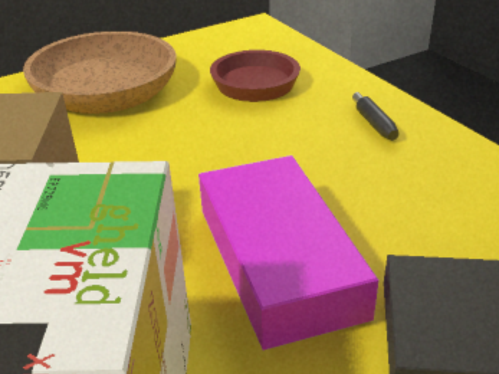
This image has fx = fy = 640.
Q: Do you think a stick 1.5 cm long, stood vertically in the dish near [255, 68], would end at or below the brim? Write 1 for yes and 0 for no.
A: 0
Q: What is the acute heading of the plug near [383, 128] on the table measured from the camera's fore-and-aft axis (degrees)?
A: 16
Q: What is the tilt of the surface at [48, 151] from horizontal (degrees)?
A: 90
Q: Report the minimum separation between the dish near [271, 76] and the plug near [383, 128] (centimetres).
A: 3.6
